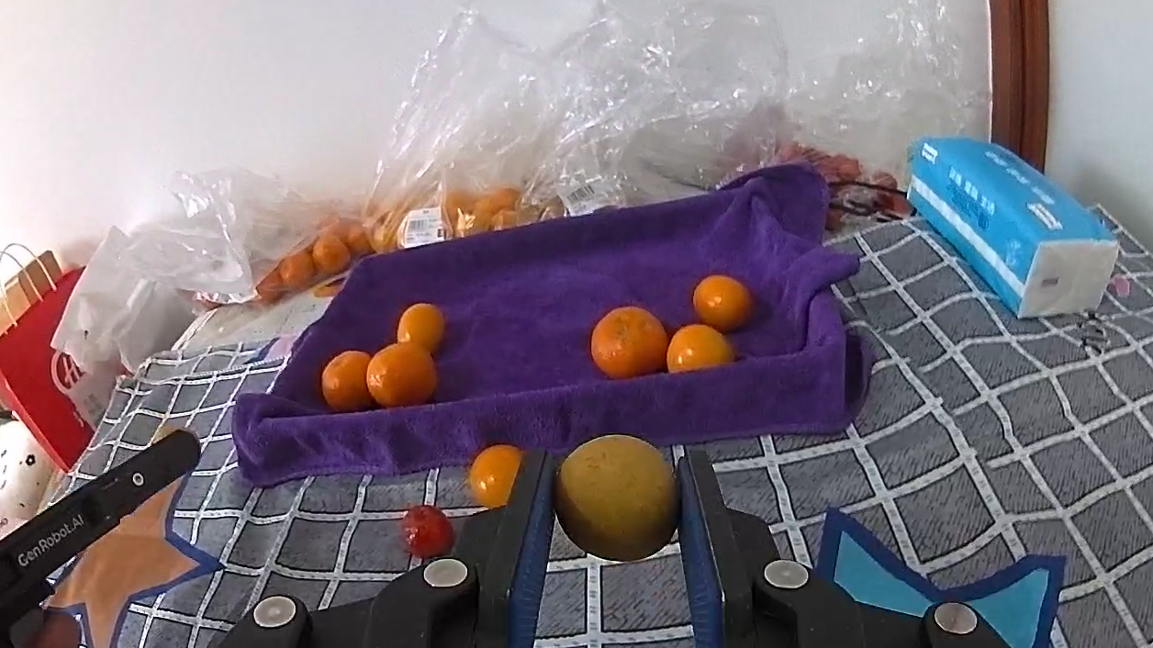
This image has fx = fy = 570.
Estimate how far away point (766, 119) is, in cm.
41.0
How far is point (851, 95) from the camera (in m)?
0.462
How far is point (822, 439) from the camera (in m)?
0.251
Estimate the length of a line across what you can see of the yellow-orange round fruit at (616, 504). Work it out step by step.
Real span ≈ 2.6 cm
Endpoints: (616, 434), (616, 561)
Span in the image = 561 - 434 = 127 px
